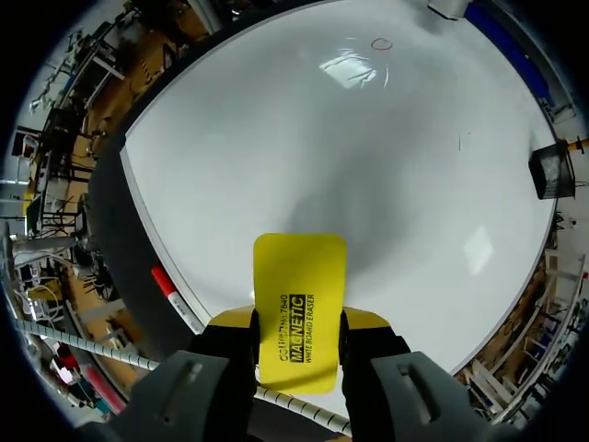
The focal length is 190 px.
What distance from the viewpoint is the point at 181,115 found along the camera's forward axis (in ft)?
0.571

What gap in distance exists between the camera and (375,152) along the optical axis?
0.515 feet

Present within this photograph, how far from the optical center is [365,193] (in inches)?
6.24

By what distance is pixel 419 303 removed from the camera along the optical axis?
15.5cm

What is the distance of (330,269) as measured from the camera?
3.58 inches

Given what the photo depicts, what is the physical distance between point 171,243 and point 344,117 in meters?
0.217

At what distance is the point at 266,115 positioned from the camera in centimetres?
16.5

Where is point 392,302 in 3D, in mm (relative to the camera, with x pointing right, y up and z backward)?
(88, -73, -158)

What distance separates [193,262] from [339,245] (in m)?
0.153

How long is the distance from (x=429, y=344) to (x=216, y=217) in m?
0.268

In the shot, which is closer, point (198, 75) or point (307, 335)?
point (307, 335)

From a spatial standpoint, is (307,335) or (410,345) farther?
(410,345)

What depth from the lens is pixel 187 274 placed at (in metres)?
0.175

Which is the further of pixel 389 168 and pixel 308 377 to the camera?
pixel 389 168

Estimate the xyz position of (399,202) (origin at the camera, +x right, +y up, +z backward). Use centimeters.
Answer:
(9.0, 2.1, -15.6)

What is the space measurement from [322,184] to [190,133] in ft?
0.514

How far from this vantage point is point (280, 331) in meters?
0.088
